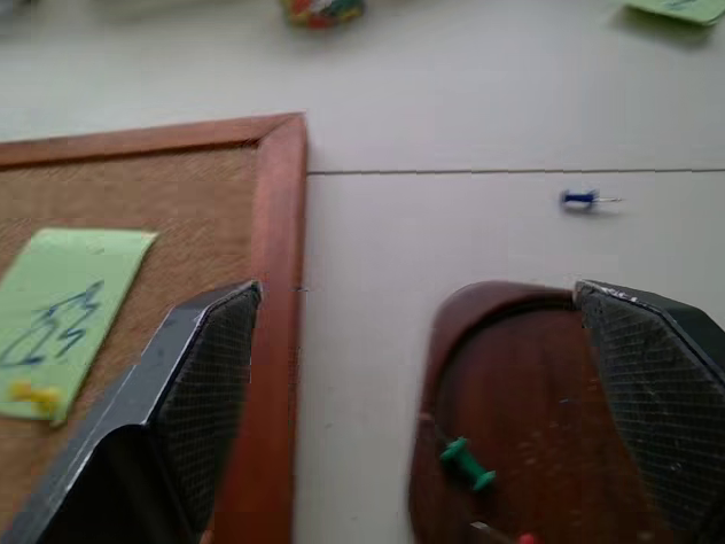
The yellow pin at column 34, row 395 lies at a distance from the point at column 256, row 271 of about 7.9 centimetres.
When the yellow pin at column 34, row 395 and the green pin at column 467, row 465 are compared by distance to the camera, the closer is the green pin.
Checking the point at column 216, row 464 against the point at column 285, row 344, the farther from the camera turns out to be the point at column 285, row 344.
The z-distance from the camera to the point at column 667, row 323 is 7.3 centimetres.
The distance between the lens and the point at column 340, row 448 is 12.3 centimetres.
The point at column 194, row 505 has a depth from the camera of 6.4 centimetres.
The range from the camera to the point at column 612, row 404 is 8.8 centimetres.
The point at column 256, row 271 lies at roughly 15.9 centimetres from the camera.
